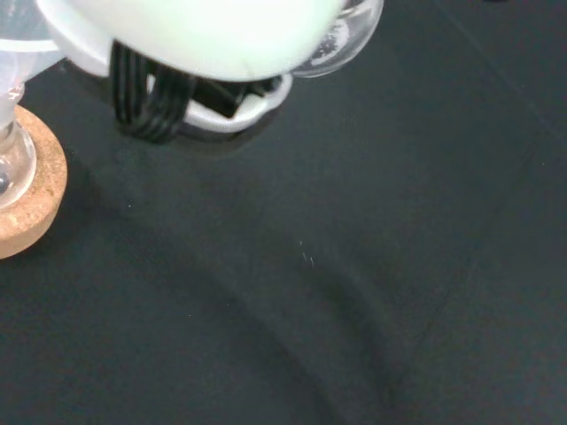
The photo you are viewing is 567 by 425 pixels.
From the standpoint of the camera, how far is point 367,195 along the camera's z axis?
15.95 inches

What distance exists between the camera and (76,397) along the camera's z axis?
0.259 metres

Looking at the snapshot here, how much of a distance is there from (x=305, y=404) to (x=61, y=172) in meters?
0.184

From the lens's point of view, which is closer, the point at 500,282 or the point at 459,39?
the point at 500,282

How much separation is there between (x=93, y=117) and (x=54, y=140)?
5.3 cm

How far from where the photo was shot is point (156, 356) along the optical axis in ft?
0.932

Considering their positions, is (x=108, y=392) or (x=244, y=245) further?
(x=244, y=245)

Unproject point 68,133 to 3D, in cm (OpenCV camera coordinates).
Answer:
(-12.3, -4.6, 30.9)

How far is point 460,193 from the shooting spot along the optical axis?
1.503 ft

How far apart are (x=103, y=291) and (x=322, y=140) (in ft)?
0.645

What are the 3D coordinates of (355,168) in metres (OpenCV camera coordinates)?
(0.053, -0.034, 0.410)

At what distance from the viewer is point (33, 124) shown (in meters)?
0.270

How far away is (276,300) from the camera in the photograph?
1.089 feet

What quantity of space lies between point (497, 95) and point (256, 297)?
36.2 centimetres

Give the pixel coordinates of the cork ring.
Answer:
(26, 207)

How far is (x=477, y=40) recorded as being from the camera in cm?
57.2

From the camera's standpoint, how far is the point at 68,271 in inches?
11.01

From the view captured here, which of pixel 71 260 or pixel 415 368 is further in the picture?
pixel 415 368
